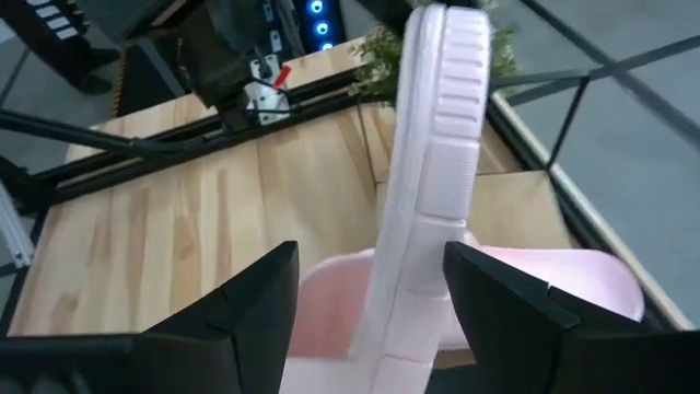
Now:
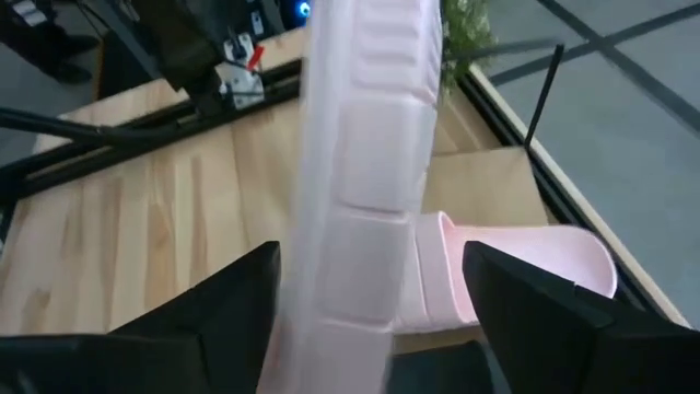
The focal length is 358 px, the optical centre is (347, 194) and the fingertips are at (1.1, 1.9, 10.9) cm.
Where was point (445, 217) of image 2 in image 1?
[472, 237]
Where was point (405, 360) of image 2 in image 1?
[433, 376]
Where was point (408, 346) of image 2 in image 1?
[442, 362]
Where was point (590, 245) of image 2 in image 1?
[615, 271]
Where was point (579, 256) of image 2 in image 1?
[604, 281]
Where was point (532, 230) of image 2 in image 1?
[555, 253]
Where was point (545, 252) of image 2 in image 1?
[570, 275]
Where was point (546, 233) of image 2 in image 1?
[569, 257]
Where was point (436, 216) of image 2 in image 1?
[463, 236]
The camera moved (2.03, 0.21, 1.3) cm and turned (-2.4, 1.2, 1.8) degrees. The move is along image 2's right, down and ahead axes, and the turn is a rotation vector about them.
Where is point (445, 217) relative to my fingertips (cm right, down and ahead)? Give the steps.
Same point in image 1: (472, 237)
Lens distortion: small
Without the rotation = (472, 237) rotated by (2.4, -1.2, -1.8) degrees = (464, 218)
Shift in x = 464 − 445 = 19 px
Pixels from centre = 464 − 347 = 117 px
Depth = (focal length × move right − pixels from centre × move ahead) / shift = (358 × 2.03 − 117 × 1.3) / 19 = (726.74 − 152.1) / 19 = 574.64 / 19 = 30.2 cm
Right of the camera = (x − centre x) × depth / focal length = (445 − 347) × 30.2 / 358 = 8.3 cm
Down from the camera = (y − centre y) × depth / focal length = (217 − 194) × 30.2 / 358 = 1.9 cm
Offset = (right, down, depth) − fingertips = (8.3, 1.9, 30.2) − (1.1, 1.9, 10.9) = (7.2, 0.0, 19.3) cm
Is that point where the fingertips would close? no
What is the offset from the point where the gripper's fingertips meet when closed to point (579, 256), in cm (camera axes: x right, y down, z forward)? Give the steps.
Same point in image 1: (604, 281)
Lens distortion: small, but the parallax is too slight for a reliable depth
Depth by eye ≈ 29.1 cm
Right of the camera ≈ 19.1 cm
Down from the camera ≈ 5.1 cm
Offset = (right, down, depth) − fingertips = (19.1, 5.1, 29.1) − (1.1, 1.9, 10.9) = (18.0, 3.2, 18.2) cm
Is that point where the fingertips would close? no
